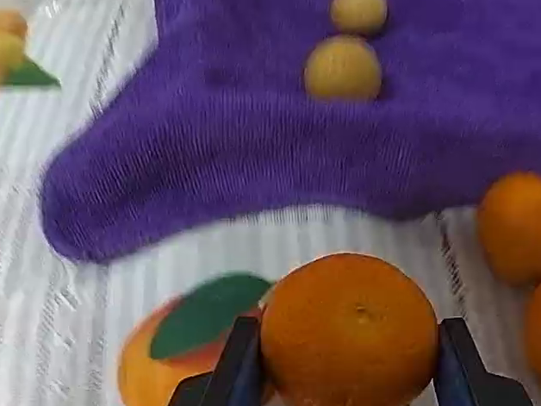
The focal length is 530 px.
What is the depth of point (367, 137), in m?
0.156
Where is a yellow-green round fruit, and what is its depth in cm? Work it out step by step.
Position in the image: (340, 67)
Edges: (305, 66), (380, 69)
Span in pixels = sqrt((380 - 305)**2 + (69 - 66)**2) = 75 px
Real span ~ 2.7 cm
Depth = focal length * real span / span in pixels = 530 * 2.7 / 75 = 19.1 cm
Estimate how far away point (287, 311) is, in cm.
10.4
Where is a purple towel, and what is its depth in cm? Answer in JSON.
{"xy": [513, 48], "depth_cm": 24.8}
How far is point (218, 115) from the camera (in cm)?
14.4
